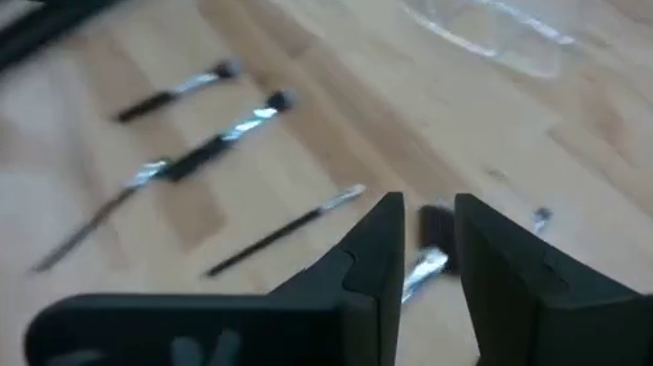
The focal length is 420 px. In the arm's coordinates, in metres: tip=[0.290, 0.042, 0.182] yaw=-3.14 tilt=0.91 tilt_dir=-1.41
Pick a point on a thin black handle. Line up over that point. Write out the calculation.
Thin black handle: at (213, 147)
Going straight down, the gripper lands at: (465, 313)
Offset right in the image ≈ -0.217 m
Offset up in the image ≈ 0.146 m
Image right, in the arm's axes = (cos(yaw), sin(yaw)) = (cos(-3.14), sin(-3.14)) = (-1.000, -0.002)
Image up, in the arm's axes = (-sin(yaw), cos(yaw)) = (0.002, -1.000)
Move = offset right × image right + offset up × image up = -0.217 × (-1.000, -0.002) + 0.146 × (0.002, -1.000) = (0.217, -0.146) m
Goal = tip + move = (0.290, 0.042) + (0.217, -0.146) = (0.507, -0.104) m
Length of the move = √(0.217² + (-0.146)²) = 0.262 m
Lined up before the move (within 0.02 m)? 0.262 ≥ 0.02, so no
